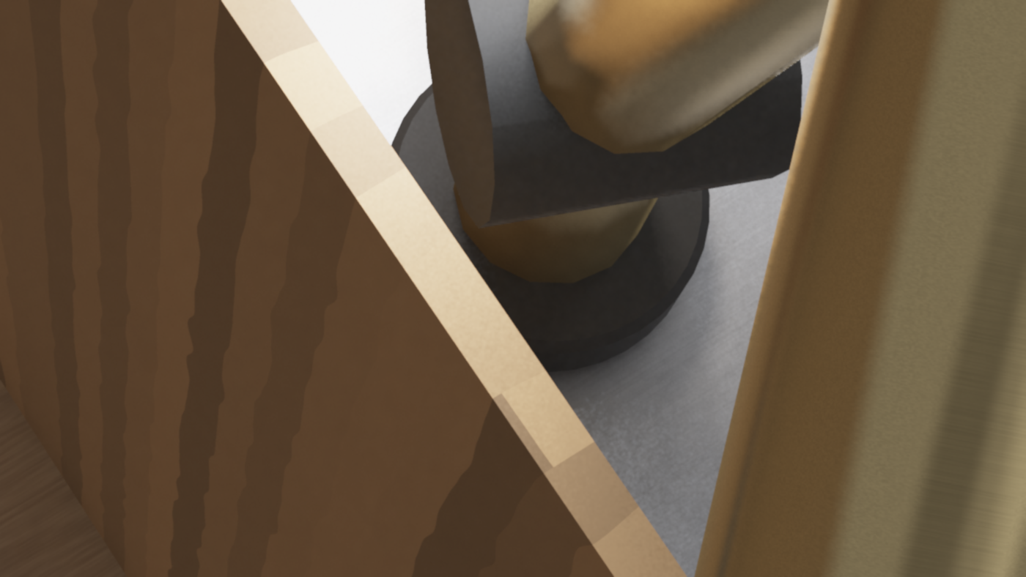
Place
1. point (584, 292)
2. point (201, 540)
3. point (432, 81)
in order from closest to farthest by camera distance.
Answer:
point (432, 81) → point (584, 292) → point (201, 540)

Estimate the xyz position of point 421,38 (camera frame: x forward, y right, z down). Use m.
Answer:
(1.160, -0.039, -0.106)

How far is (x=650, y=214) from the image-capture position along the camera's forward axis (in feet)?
3.649

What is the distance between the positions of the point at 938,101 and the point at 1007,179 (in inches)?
0.74

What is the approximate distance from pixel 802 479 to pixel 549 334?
1.887 feet

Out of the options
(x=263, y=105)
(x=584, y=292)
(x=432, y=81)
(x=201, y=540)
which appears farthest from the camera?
(x=201, y=540)

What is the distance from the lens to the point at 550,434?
34.79 inches

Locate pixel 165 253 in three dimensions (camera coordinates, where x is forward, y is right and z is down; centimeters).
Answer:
(122.7, -15.6, -1.6)

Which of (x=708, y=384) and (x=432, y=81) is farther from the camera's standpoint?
(x=708, y=384)

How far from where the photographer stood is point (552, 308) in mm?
1094

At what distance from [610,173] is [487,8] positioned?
0.073 meters

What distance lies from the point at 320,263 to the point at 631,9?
233 mm

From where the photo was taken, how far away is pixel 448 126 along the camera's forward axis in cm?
100.0

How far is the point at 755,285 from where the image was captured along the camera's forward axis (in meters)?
1.147

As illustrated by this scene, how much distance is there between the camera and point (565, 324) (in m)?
1.093

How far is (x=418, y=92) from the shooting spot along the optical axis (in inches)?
45.37

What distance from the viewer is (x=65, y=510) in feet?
6.577

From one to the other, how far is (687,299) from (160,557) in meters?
0.732

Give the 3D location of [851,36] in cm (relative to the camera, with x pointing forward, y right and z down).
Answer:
(51.4, 6.4, -4.7)

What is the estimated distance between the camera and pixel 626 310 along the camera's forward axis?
1098 millimetres

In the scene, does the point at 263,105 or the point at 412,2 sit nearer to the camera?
the point at 263,105

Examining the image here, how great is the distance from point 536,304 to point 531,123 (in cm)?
18.0
